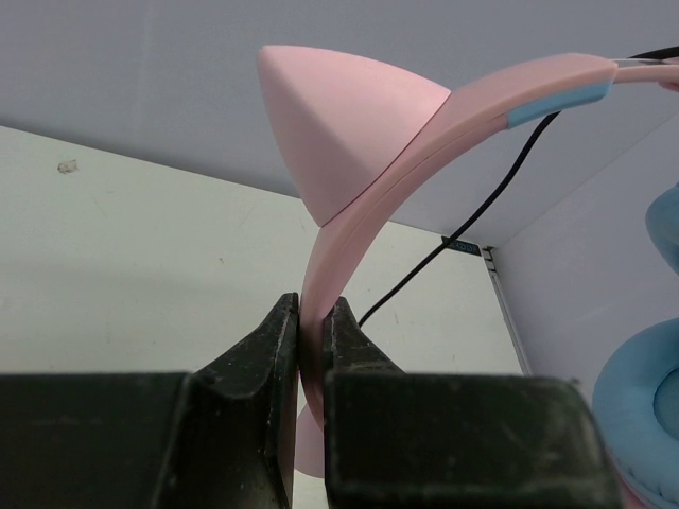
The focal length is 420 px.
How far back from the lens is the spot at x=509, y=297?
95.2 cm.

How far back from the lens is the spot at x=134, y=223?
62.2 cm.

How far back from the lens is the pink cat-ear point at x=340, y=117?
10.1 cm.

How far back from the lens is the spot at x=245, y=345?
9.5 cm.

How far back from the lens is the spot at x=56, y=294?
52.2 cm.

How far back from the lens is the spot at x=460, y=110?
9.6 cm.

